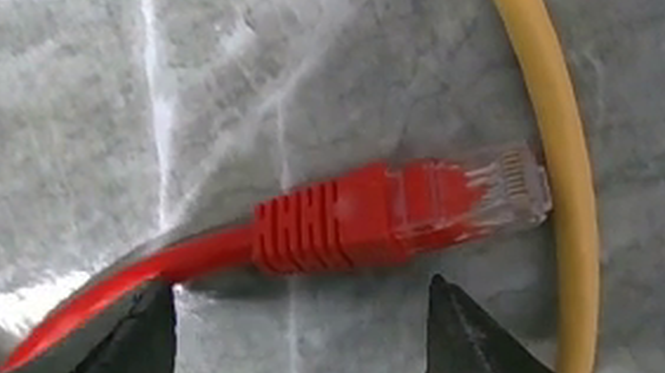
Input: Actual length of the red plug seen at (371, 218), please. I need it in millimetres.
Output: 46 mm.
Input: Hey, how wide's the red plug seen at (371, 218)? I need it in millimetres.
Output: 14 mm.
